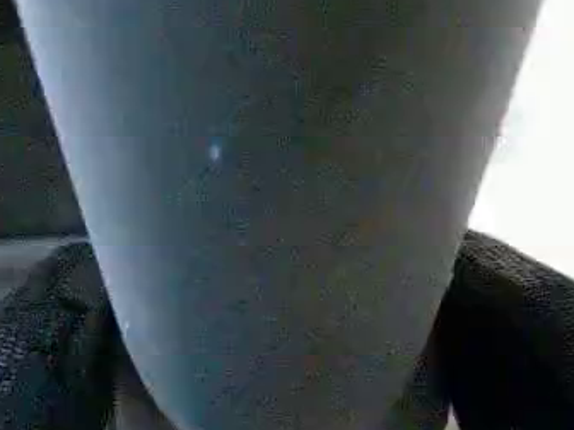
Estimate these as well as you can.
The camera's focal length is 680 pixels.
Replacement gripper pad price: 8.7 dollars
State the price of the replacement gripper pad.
The replacement gripper pad costs 8.7 dollars.
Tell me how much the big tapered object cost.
Can't tell from the photo.
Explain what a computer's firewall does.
A firewall monitors network traffic and blocks connections that its rules don't allow.
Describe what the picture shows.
A blurry close-up of a large, smooth grey surface that narrows toward the bottom, with dark textured shapes on either side and a bright white area at the right.
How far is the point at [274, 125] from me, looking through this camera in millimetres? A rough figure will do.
47 mm.
